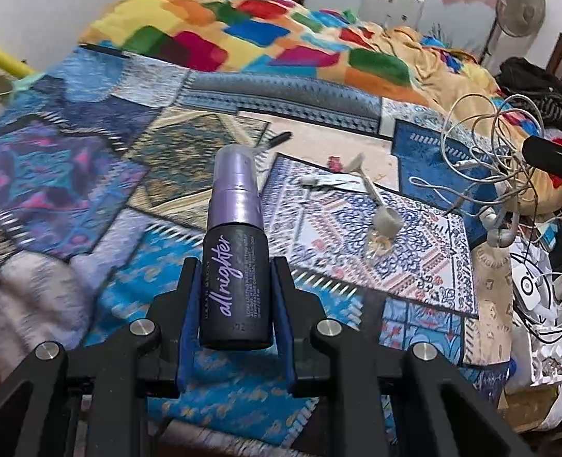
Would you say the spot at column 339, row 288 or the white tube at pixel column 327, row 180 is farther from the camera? The more distant is the white tube at pixel column 327, row 180.
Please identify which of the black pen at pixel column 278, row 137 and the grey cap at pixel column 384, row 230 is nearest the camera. Closer: the grey cap
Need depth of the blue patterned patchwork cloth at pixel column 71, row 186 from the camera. Somewhere near 31.9 cm.
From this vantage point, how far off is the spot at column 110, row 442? The camera is 4.2 cm from the spot at column 110, row 442.
